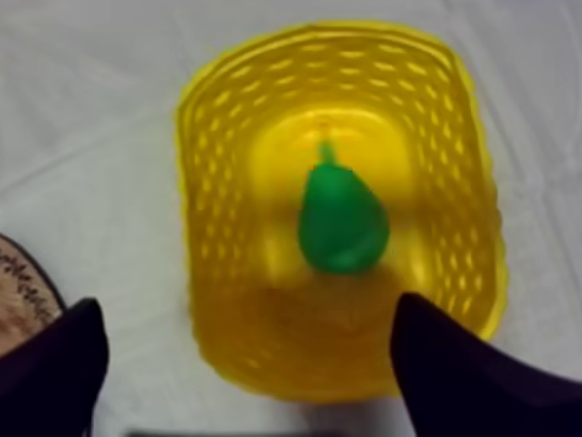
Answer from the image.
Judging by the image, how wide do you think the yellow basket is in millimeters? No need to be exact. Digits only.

178

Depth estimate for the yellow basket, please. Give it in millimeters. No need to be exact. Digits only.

341

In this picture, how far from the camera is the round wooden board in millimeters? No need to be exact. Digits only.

389

